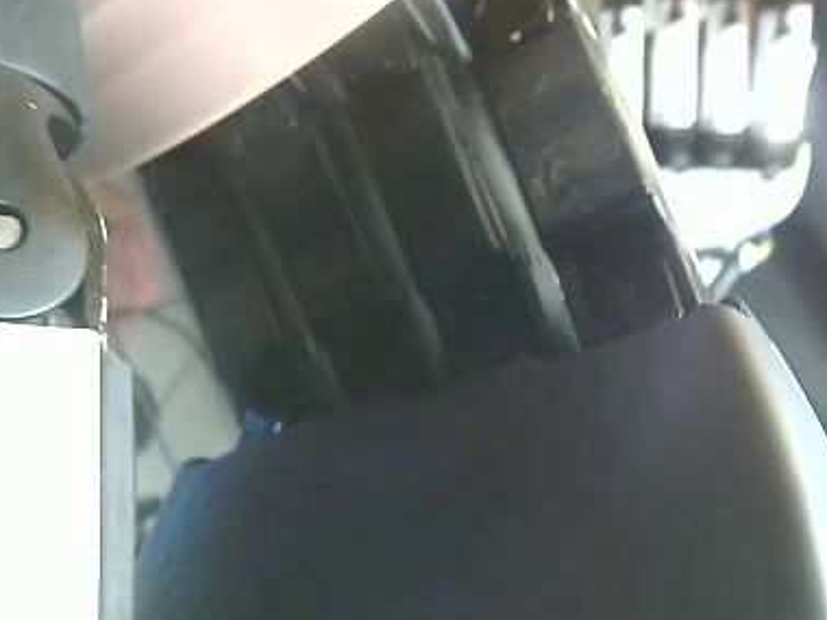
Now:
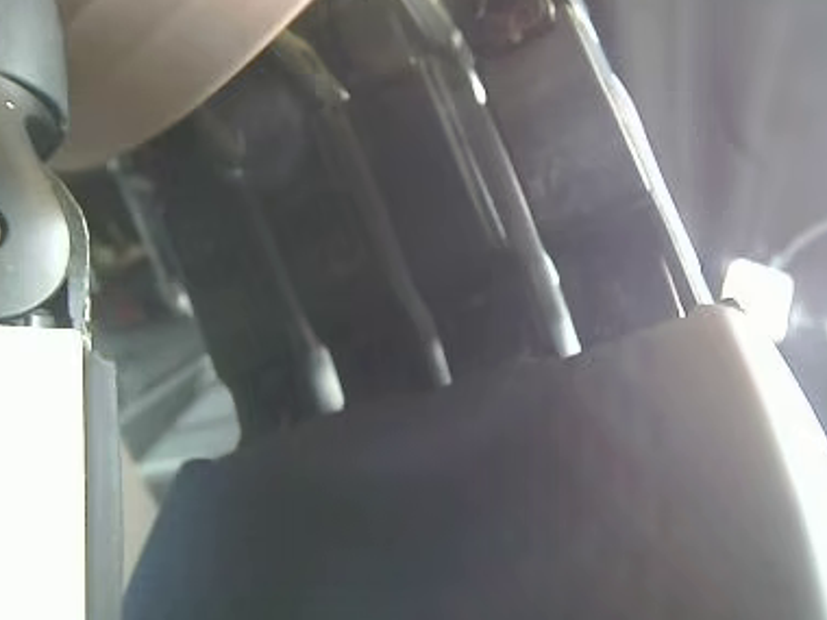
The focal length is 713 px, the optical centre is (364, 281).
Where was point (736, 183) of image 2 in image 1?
out of view
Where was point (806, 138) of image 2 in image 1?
out of view
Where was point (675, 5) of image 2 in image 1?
out of view
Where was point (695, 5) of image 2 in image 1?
out of view
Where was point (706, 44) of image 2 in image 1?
out of view
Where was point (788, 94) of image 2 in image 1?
out of view
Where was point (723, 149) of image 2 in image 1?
out of view
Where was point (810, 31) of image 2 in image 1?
out of view
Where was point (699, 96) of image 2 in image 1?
out of view
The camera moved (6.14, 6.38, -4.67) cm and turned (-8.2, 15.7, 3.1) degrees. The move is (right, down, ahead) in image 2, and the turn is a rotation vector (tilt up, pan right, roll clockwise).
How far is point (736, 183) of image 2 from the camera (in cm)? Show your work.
Same point in image 1: out of view, so can't triangulate
Depth ≈ 82.6 cm
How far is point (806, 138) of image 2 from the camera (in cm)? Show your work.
Same point in image 1: out of view, so can't triangulate
Depth ≈ 76.6 cm
